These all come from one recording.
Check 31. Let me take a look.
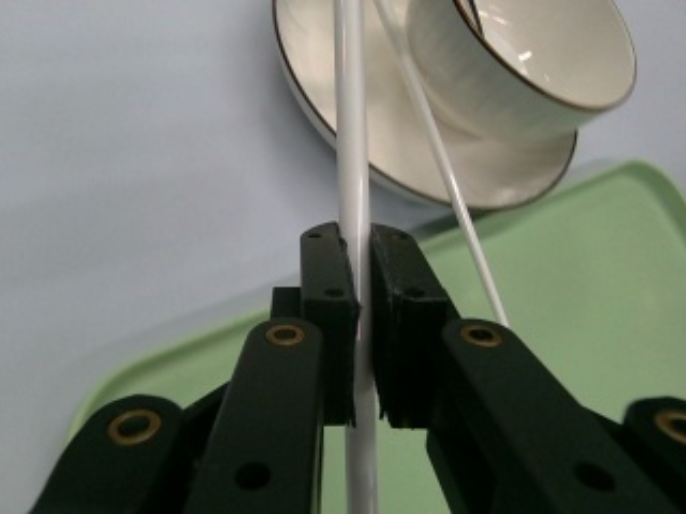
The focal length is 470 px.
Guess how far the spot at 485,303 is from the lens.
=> about 239mm
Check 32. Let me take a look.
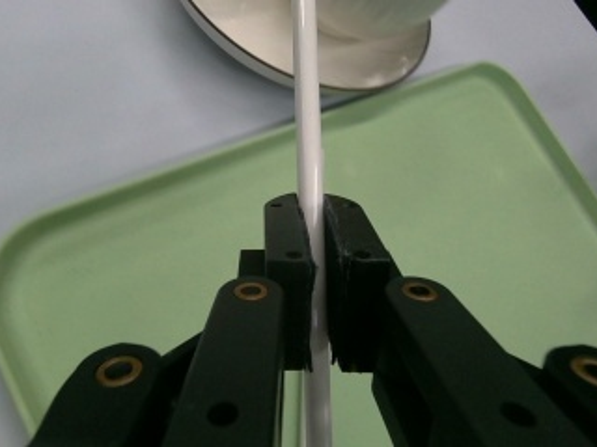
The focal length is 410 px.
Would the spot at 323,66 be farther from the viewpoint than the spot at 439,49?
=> no
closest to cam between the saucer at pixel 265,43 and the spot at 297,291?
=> the spot at 297,291
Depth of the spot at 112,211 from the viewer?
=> about 173mm
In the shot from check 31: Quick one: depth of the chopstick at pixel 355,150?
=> about 118mm
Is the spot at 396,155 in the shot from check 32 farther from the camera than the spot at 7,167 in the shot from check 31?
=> yes
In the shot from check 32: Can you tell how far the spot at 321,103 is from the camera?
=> about 247mm
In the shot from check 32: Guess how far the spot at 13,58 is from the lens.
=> about 182mm
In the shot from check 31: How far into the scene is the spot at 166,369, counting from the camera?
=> about 166mm
